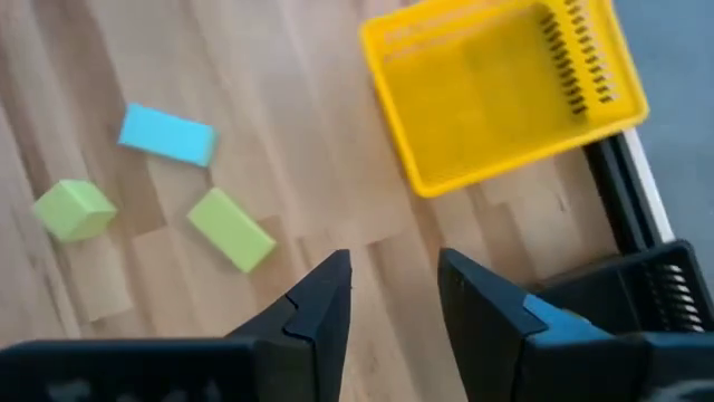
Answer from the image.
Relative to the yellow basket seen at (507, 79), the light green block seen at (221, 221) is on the left in the image.
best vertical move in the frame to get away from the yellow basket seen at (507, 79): down
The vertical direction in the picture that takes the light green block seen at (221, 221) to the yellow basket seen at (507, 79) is up.
